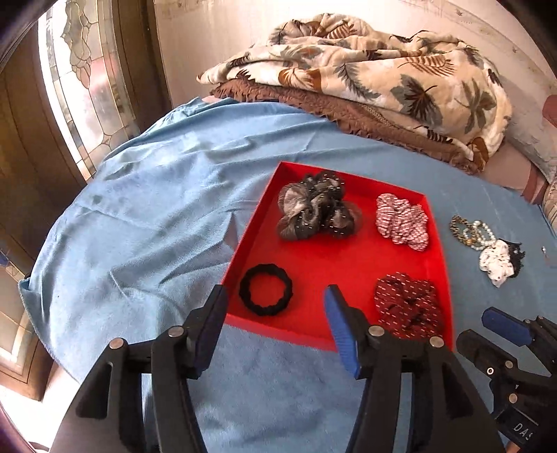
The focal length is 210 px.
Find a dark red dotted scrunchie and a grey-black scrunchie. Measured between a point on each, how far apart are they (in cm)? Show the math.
Dark red dotted scrunchie: pixel (407, 310), depth ~ 16.4 cm
Grey-black scrunchie: pixel (315, 209), depth ~ 22.4 cm
Gap in the image plane ~ 12.7 cm
Depth gap = 22.4 - 16.4 = 6.0 cm
Total distance = sqrt(gap in the image plane**2 + depth gap**2) = sqrt(12.7**2 + 6.0**2) = 14.0 cm
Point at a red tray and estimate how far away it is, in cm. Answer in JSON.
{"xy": [334, 261], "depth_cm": 23.6}
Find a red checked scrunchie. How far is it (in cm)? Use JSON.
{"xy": [402, 221], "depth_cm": 24.0}
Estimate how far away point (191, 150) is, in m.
0.393
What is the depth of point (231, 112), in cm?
48.5
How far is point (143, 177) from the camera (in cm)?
34.0
